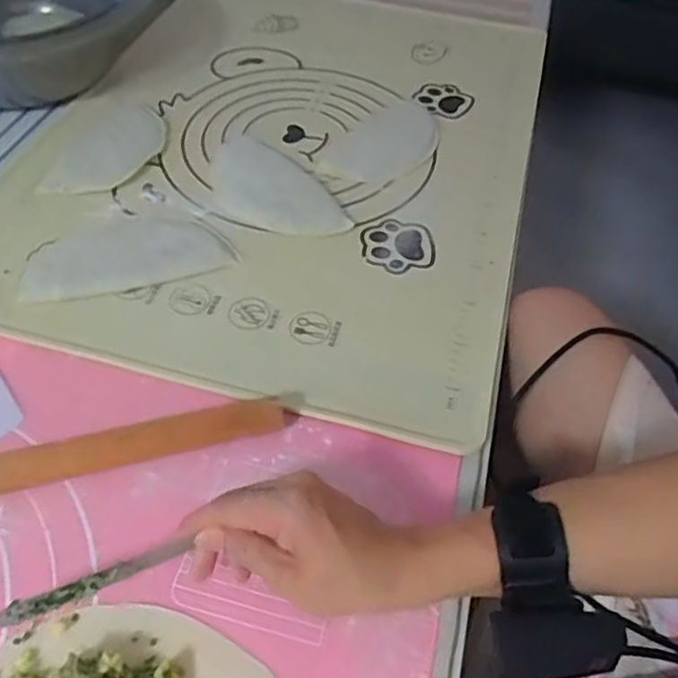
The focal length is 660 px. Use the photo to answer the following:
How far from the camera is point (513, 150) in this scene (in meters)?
1.271

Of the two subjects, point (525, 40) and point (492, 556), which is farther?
point (525, 40)

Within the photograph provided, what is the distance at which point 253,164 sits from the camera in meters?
0.664

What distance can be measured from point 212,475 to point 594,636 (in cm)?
25.1

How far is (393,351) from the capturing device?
543mm

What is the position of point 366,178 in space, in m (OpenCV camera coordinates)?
(0.028, -0.164, 0.678)

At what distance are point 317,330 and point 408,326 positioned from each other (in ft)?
0.254

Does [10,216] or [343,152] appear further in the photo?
[343,152]

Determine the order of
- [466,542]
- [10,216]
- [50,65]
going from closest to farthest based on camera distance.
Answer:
[466,542]
[10,216]
[50,65]

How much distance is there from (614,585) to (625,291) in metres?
0.921

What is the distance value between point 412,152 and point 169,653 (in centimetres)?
54.0

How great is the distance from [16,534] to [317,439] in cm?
20.3

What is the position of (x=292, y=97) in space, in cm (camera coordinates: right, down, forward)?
(-5.4, -28.2, 77.4)

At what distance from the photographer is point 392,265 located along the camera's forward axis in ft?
1.983

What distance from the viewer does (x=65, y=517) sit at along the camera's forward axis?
1.392ft

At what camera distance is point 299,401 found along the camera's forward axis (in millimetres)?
493

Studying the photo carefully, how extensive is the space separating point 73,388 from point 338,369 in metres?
0.199

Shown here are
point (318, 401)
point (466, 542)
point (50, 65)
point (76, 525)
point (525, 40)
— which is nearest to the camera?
point (466, 542)

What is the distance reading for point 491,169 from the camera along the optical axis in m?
0.715

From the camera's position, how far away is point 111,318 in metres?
0.534

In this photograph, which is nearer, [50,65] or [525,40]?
[50,65]

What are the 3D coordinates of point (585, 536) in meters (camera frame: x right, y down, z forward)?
(0.132, 0.106, 0.357)

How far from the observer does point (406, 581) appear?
0.352m
